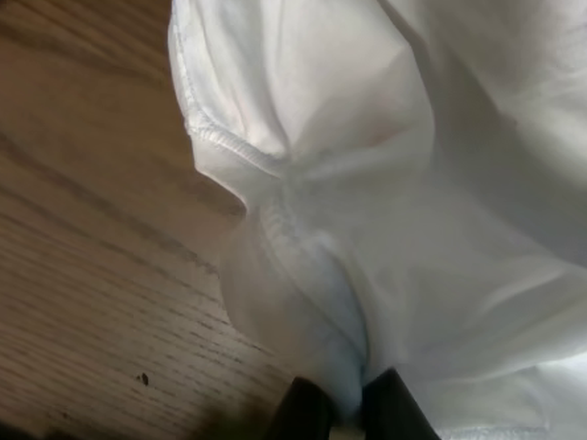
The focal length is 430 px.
How far does the spot at pixel (x=458, y=37) lie from the point of view of this shot? Round it. Tell me briefly.
Roughly 0.21 m from the viewpoint.
how far away is the spot at pixel (x=106, y=4) from the camera in this shot
Round it. Tell me briefly.
0.22 m.
I want the one farther from the camera, the spot at pixel (x=114, y=436) or the spot at pixel (x=202, y=64). Tell me briefly.
The more distant is the spot at pixel (x=114, y=436).
Could you work out the distance between the spot at pixel (x=177, y=69) and the spot at pixel (x=114, y=436)? Round it. Tell me briefly.
Around 0.20 m.
What distance separates the spot at pixel (x=222, y=379) from the camera? Round it. Tell me briefly.
Around 0.23 m.
What distance is there between the spot at pixel (x=106, y=4) and the spot at pixel (x=458, y=37)? Round it. Tell me briefly.
~0.18 m
